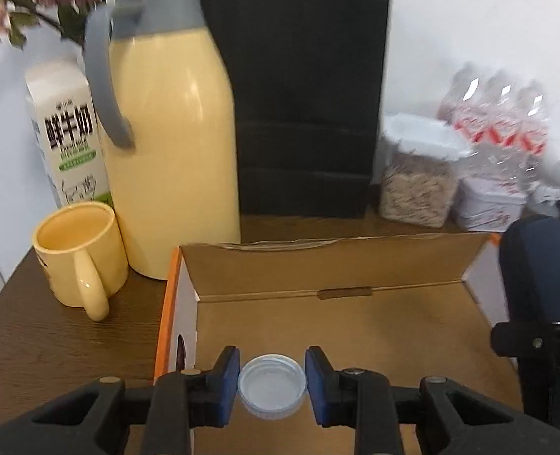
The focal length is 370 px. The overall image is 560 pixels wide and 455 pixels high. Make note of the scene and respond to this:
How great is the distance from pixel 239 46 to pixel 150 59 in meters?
0.156

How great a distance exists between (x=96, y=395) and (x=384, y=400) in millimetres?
74

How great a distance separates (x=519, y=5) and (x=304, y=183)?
46.1cm

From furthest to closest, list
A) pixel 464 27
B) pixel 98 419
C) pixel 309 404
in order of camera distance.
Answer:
pixel 464 27, pixel 309 404, pixel 98 419

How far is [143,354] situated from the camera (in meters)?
0.307

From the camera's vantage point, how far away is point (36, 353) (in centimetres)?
29.5

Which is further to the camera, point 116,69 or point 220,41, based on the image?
point 220,41

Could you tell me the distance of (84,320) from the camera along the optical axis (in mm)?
337

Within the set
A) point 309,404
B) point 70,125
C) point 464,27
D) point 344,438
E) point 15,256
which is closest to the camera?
point 344,438

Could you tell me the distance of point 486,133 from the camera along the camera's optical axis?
50.0 cm

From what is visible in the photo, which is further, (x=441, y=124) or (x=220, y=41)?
(x=441, y=124)

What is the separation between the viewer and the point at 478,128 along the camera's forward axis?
496 mm

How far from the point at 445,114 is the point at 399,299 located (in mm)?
325

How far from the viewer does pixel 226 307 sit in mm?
358

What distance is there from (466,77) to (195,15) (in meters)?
0.402

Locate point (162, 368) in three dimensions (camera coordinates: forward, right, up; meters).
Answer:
(0.217, -0.074, -0.088)

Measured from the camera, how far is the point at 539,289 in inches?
6.11

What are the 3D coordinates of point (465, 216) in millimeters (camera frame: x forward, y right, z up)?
(491, 265, 21)

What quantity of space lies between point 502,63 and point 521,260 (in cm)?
48.2

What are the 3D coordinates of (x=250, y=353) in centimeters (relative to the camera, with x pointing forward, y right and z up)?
(31.5, -2.5, -11.0)

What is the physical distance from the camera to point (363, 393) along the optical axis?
0.088m

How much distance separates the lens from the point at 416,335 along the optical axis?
0.334m

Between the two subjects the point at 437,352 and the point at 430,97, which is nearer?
the point at 437,352
